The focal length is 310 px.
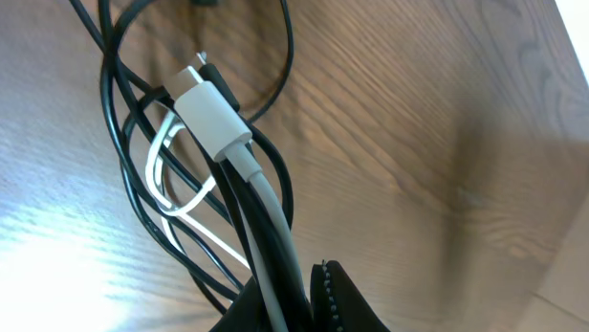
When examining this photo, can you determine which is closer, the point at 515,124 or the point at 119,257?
the point at 119,257

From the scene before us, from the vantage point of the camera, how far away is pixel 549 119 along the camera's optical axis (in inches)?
20.74

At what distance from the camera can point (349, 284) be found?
2.95 inches

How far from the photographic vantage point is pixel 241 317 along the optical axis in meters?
0.061

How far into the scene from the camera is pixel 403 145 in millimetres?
361

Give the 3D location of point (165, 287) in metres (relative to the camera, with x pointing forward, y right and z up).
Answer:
(0.263, -0.109, -0.103)

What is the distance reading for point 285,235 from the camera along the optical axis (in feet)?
0.242

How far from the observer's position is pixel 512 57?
420 mm

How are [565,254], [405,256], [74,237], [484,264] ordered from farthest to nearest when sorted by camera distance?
[565,254] > [484,264] > [405,256] > [74,237]

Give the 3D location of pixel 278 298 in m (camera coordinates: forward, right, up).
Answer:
(0.070, -0.004, -0.030)

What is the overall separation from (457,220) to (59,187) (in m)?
0.486

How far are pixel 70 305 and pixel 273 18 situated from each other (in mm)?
266

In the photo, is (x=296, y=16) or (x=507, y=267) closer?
(x=296, y=16)

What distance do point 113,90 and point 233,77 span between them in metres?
0.083

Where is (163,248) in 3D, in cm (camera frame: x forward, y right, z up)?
(24.5, -10.4, -6.5)

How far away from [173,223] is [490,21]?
426 mm

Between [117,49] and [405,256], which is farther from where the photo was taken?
[405,256]

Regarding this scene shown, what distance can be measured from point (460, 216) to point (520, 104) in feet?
0.640

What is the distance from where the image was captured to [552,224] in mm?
678

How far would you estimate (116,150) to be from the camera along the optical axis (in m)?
0.217

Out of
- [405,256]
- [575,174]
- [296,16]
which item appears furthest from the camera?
[575,174]

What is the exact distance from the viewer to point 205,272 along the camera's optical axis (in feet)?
0.882

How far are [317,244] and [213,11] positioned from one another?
24.0cm
